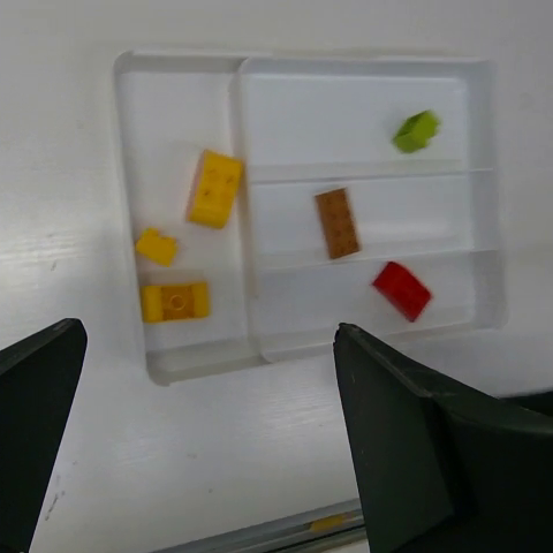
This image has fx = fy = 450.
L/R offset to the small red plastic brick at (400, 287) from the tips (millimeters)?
right by 179
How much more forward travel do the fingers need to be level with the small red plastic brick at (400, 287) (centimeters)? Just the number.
19.6
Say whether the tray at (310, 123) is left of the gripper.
No
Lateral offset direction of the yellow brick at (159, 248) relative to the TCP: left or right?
left
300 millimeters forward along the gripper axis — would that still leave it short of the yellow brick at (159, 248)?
No
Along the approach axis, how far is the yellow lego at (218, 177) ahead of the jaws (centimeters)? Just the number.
22.0
